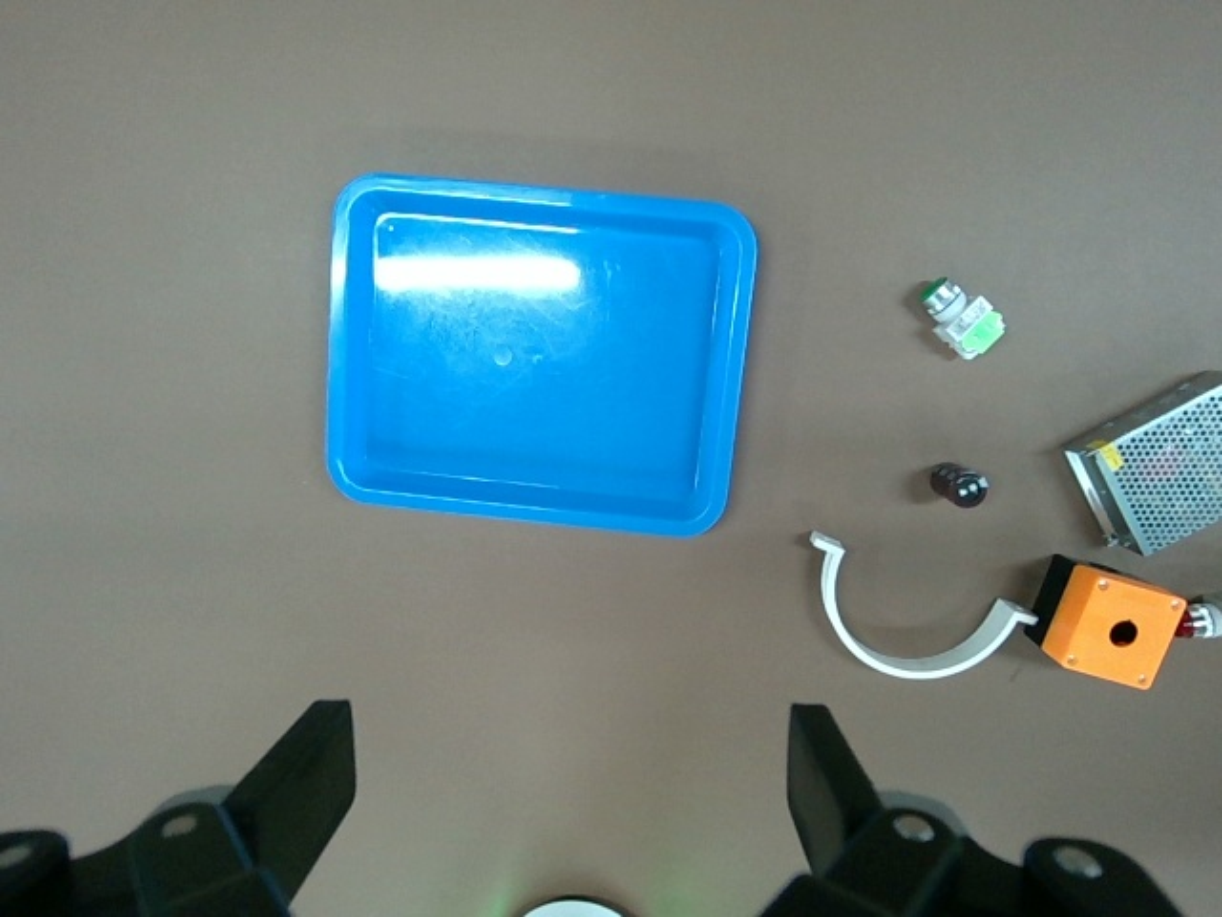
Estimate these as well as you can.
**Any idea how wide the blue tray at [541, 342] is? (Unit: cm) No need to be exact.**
33

